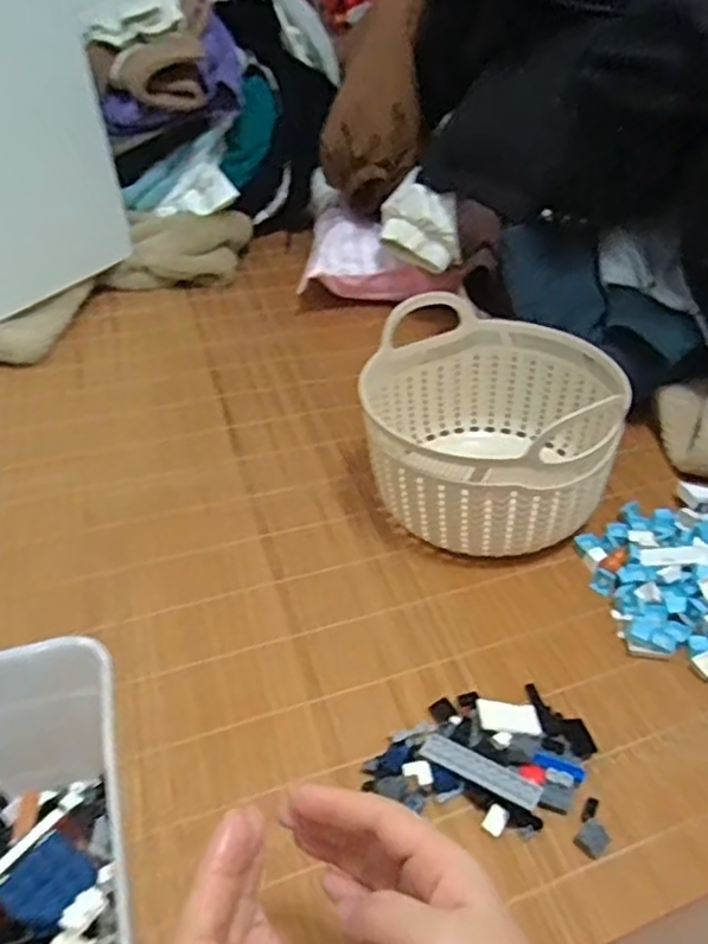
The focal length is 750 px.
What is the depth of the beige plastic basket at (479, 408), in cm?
67.0
